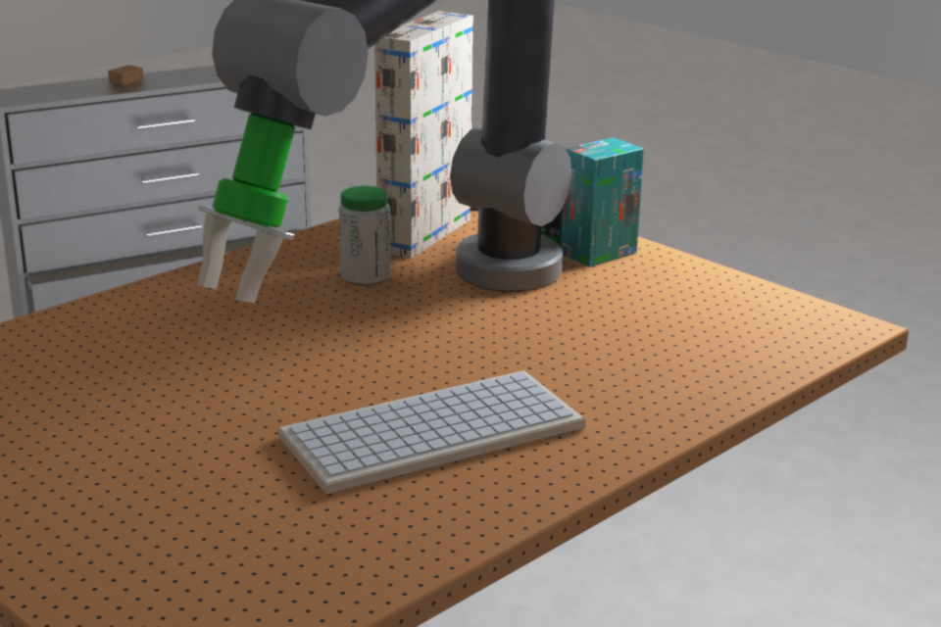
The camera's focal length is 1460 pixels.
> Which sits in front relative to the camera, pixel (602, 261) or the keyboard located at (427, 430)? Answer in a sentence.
Comparing pixel (602, 261) and the keyboard located at (427, 430), the smaller distance from the camera belongs to the keyboard located at (427, 430).
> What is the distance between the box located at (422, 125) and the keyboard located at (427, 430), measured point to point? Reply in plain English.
Straight-line distance, the box located at (422, 125) to the keyboard located at (427, 430): 0.57 m.
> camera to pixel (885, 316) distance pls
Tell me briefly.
The depth of pixel (885, 316) is 4.16 m.
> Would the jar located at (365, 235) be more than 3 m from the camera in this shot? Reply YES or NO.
NO
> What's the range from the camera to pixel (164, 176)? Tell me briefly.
The distance from the camera to pixel (164, 176) is 3.68 m.
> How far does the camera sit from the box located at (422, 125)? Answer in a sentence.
The distance from the camera to the box located at (422, 125) is 1.96 m.
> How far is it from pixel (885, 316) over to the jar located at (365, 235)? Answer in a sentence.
Pixel (885, 316) and the jar located at (365, 235) sit about 2.64 m from each other.
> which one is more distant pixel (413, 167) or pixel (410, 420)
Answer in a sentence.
Out of pixel (413, 167) and pixel (410, 420), the one further from the camera is pixel (413, 167).
